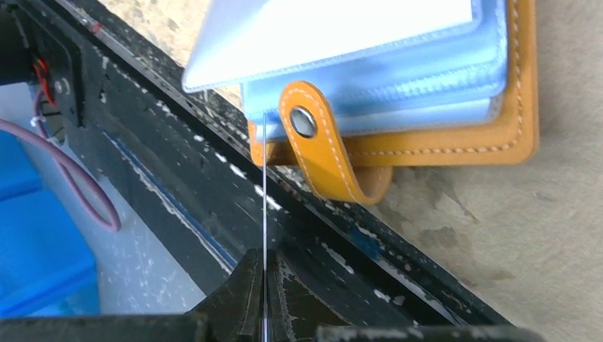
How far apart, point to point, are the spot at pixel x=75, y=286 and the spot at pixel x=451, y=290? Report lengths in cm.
42.1
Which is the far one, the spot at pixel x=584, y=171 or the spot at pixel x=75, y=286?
spot at pixel x=75, y=286
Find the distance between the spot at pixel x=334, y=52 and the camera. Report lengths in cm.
9.9
